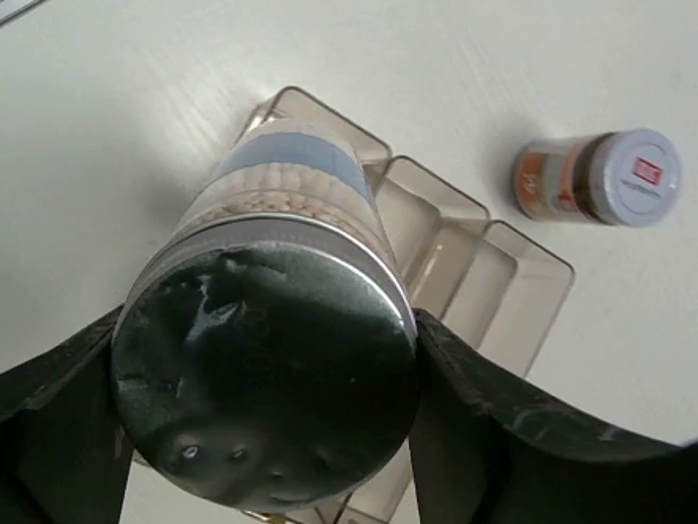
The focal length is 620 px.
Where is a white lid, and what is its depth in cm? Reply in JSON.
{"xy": [635, 169], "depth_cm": 38.0}
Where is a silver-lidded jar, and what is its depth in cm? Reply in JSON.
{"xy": [267, 385], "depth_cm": 11.1}
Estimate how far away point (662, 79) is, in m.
0.497
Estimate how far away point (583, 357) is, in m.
0.496
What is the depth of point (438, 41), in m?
0.440
